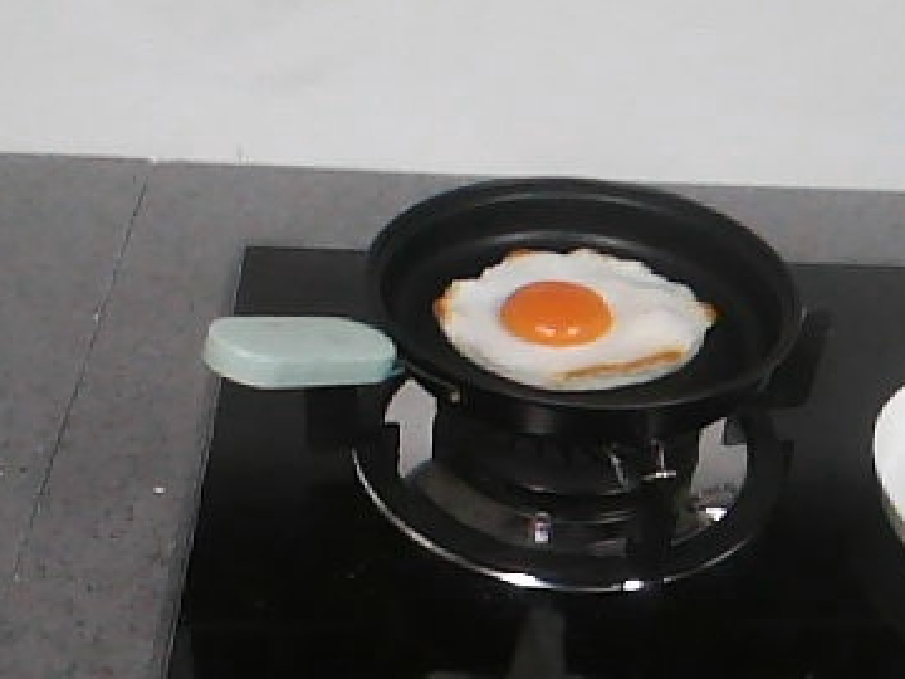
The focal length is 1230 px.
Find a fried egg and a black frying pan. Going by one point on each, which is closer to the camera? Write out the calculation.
Fried egg: at (584, 318), depth: about 46.1 cm
Black frying pan: at (461, 230), depth: about 51.1 cm
Compare the depths: 46.1 < 51.1
Answer: fried egg
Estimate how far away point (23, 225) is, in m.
0.64
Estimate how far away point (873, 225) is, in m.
0.72
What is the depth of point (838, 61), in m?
0.71
